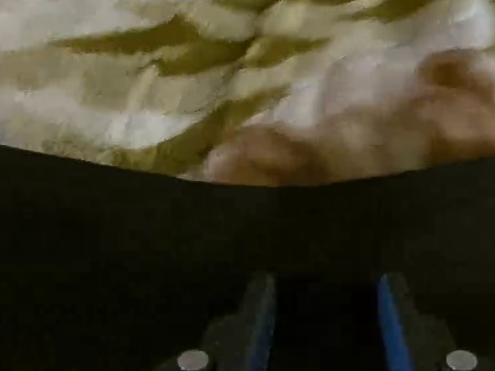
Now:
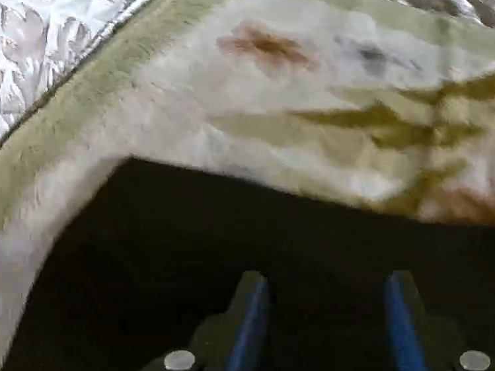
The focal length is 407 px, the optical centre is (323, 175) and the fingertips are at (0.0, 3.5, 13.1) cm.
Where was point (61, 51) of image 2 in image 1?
out of view
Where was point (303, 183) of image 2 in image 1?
[47, 136]
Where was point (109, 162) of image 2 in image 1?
out of view
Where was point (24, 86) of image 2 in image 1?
out of view
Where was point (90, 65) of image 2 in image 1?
out of view
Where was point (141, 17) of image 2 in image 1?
out of view
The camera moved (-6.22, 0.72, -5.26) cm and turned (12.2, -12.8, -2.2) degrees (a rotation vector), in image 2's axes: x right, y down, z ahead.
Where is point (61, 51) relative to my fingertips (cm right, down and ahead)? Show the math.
Match in image 1: out of view, so can't triangulate
Estimated depth ≈ 20.9 cm
Right of the camera ≈ -16.5 cm
Down from the camera ≈ -7.8 cm
From the fingertips = (right, down, depth) - fingertips = (-16.5, -7.8, 20.9) - (0.0, 3.5, 13.1) = (-16.5, -11.3, 7.8) cm
Is that point where the fingertips would close? no
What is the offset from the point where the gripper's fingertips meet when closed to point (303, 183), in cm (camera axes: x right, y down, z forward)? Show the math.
Match in image 1: (47, 136)
Lens distortion: too large to triangulate
Estimated depth ≈ 20.0 cm
Right of the camera = (x - centre x) · depth / focal length = (303 - 323) · 20.0 / 407 = -1.0 cm
Down from the camera = (y - centre y) · depth / focal length = (183 - 175) · 20.0 / 407 = 0.4 cm
From the fingertips = (right, down, depth) - fingertips = (-1.0, 0.4, 20.0) - (0.0, 3.5, 13.1) = (-1.0, -3.1, 6.9) cm
Is that point where the fingertips would close? no
